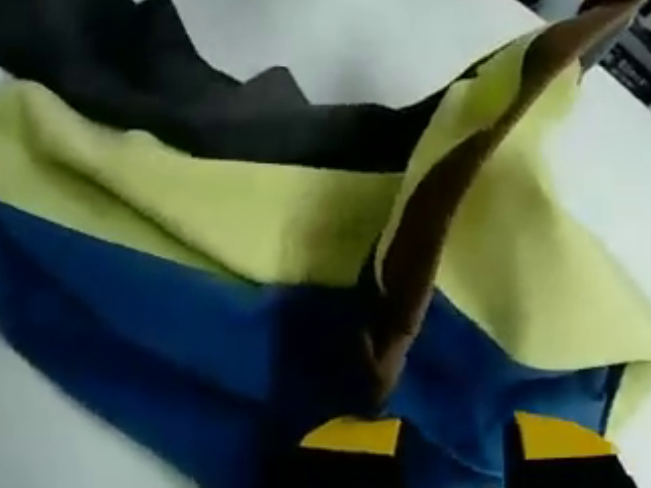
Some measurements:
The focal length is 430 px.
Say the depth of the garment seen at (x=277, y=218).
Roughly 12.7 centimetres.
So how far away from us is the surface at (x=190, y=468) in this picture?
Roughly 9.7 centimetres.
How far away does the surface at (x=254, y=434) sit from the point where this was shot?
Roughly 10.6 centimetres.
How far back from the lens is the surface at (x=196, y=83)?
Roughly 14.8 centimetres.
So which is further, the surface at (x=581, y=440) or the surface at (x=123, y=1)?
The surface at (x=123, y=1).
